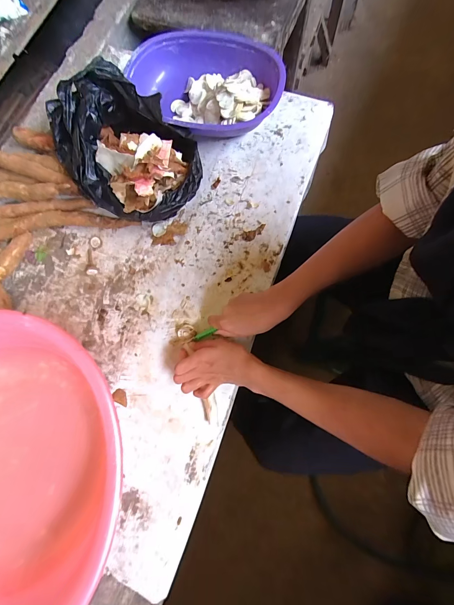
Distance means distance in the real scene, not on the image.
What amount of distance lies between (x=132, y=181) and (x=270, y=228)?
0.250 m

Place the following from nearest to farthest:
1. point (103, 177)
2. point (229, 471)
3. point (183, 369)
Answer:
point (183, 369) < point (103, 177) < point (229, 471)

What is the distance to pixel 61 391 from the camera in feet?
1.593

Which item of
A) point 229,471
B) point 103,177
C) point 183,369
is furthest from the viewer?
point 229,471

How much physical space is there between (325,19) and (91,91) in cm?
113.4

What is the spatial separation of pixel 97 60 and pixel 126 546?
778 millimetres

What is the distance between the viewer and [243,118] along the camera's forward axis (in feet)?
1.635

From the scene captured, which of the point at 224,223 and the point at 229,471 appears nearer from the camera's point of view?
the point at 224,223

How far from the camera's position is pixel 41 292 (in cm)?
53.2

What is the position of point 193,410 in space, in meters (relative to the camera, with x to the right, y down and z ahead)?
(-0.055, 0.168, 0.480)

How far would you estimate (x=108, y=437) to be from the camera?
37.3 centimetres

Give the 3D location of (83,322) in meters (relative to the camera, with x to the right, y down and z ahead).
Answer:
(-0.255, 0.031, 0.516)

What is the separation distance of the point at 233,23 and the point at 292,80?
1.563 feet

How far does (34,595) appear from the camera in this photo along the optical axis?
1.329ft

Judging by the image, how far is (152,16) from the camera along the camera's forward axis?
1.927 feet

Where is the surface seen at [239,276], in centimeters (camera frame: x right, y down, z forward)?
(2.2, -5.1, 50.7)

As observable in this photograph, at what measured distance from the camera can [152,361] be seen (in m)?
0.494

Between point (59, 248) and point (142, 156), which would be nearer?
point (142, 156)

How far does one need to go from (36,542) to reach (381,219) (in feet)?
2.086

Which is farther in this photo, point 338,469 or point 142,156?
point 338,469

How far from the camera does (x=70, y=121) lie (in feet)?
1.553

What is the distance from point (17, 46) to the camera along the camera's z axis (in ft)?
1.962

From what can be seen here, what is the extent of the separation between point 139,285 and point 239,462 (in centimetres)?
78.7
